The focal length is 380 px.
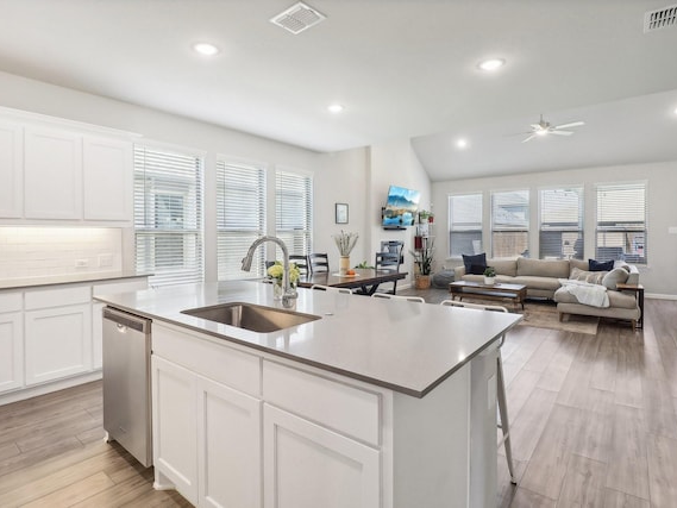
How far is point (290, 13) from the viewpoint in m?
2.37

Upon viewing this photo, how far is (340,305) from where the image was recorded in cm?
221

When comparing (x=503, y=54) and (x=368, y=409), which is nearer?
(x=368, y=409)

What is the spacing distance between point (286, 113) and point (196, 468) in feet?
12.0

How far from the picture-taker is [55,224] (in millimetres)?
3314

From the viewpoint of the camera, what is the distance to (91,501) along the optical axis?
1903mm

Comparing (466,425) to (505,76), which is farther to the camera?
(505,76)

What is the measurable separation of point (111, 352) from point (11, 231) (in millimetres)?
1996

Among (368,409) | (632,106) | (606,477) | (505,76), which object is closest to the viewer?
(368,409)

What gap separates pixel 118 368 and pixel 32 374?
142cm

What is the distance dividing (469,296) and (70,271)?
6.33 meters

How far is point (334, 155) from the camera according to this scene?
6828 millimetres

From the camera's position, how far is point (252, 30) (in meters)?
2.58

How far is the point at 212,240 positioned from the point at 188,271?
1.60 feet

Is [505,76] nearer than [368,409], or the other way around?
[368,409]

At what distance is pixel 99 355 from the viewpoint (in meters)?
3.42

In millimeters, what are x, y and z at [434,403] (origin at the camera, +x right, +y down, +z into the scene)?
(325, 507, 1296)

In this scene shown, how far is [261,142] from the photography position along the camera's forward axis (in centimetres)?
542

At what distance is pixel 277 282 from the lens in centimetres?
244

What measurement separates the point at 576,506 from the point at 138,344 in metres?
2.38

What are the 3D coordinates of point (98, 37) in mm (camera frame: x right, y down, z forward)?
(-1698, -1530, 2654)

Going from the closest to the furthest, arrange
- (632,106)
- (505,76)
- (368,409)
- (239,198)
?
(368,409) → (505,76) → (239,198) → (632,106)

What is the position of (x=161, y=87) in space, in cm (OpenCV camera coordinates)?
(-167, -157, 355)
